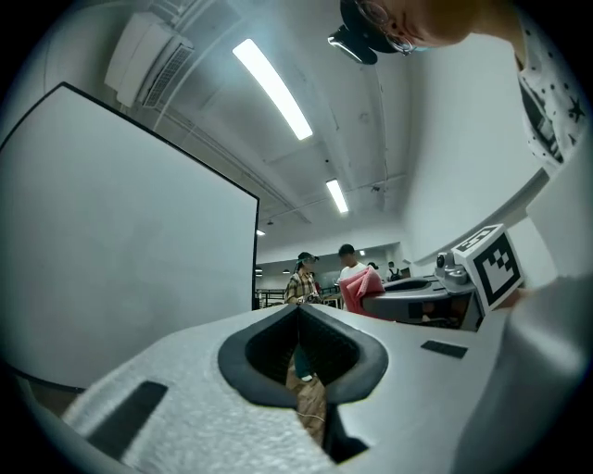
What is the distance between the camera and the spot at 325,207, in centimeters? 412.0 cm.
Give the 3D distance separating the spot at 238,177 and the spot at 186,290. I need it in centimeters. 311.8 cm.
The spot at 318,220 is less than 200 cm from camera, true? No.
